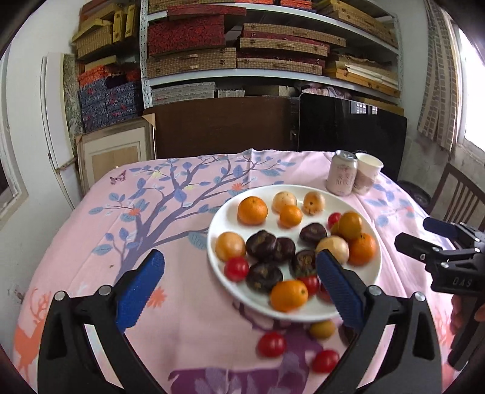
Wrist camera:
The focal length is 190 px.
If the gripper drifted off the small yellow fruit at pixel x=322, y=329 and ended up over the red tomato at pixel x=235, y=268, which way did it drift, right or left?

left

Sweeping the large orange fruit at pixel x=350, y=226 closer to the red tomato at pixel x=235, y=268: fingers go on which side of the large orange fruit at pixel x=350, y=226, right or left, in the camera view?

right

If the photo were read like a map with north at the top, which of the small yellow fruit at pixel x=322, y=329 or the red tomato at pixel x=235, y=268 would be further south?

the small yellow fruit

